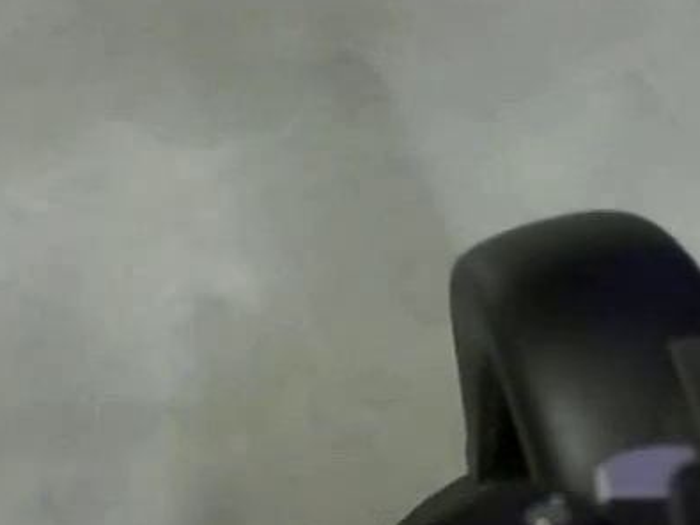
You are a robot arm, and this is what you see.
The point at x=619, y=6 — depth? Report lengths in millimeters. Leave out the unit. 393
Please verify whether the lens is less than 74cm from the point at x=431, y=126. yes
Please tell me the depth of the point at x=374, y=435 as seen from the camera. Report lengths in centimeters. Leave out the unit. 38.9
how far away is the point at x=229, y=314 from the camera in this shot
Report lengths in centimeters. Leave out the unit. 39.1
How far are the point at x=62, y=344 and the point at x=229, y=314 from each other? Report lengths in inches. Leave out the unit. 1.9
